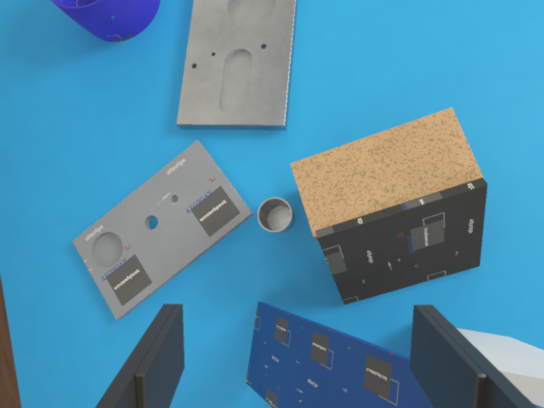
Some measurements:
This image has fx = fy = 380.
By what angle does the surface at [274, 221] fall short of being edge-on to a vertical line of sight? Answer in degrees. 90 degrees
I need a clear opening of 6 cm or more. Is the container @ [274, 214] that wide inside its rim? Nope
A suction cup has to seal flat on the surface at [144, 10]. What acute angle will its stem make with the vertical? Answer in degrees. 84 degrees
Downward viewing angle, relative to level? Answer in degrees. 74 degrees
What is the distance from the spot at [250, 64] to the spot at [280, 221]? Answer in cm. 16 cm
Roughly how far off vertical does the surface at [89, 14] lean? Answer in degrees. 1 degree
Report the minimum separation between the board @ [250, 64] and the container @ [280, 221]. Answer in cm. 7 cm
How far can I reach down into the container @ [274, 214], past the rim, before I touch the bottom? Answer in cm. 3 cm
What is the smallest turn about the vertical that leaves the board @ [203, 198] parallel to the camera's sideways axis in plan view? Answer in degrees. 37 degrees
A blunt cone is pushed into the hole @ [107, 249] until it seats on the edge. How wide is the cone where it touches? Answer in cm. 4 cm
